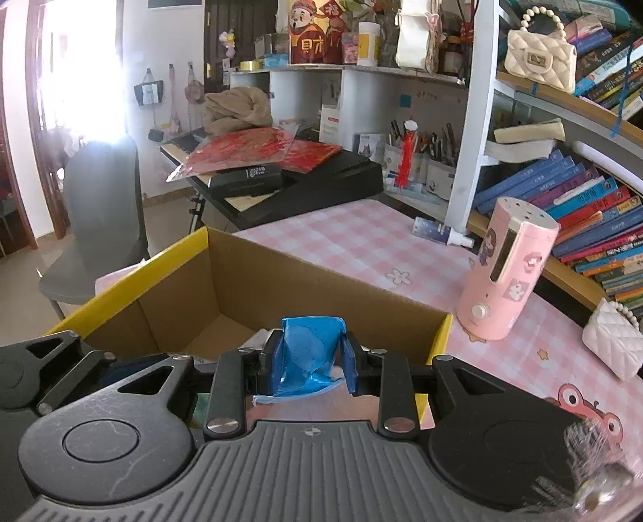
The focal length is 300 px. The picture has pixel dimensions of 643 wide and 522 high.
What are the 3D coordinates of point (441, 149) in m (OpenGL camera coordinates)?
(0.325, 0.295, -0.661)

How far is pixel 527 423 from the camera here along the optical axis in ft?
0.158

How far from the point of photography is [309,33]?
673 millimetres

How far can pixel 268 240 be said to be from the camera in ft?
1.618

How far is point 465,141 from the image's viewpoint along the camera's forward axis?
1.432 feet

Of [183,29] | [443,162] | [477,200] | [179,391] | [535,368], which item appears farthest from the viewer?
[183,29]

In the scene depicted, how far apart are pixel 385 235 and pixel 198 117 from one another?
7.565 feet

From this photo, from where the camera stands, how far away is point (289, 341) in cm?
13.0

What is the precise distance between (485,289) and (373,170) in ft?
1.458

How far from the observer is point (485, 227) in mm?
494

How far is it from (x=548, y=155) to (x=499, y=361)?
0.353 metres

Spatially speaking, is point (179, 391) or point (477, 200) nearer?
point (179, 391)

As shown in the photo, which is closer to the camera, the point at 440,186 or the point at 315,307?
the point at 315,307

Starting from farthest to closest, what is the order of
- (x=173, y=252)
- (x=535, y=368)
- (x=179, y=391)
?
(x=535, y=368) > (x=173, y=252) > (x=179, y=391)

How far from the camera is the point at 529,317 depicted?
357 mm

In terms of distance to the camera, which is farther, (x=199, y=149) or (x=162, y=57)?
(x=162, y=57)

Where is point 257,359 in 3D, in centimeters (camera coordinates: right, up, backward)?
(-1.8, -3.2, -10.0)

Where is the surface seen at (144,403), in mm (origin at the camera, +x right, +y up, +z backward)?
(-39, -32, -57)

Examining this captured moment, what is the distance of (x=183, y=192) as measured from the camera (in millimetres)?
2426

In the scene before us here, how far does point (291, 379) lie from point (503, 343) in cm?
32.6

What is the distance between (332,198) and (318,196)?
38mm

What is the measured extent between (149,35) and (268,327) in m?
2.549

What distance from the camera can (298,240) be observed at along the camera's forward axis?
49.9 centimetres
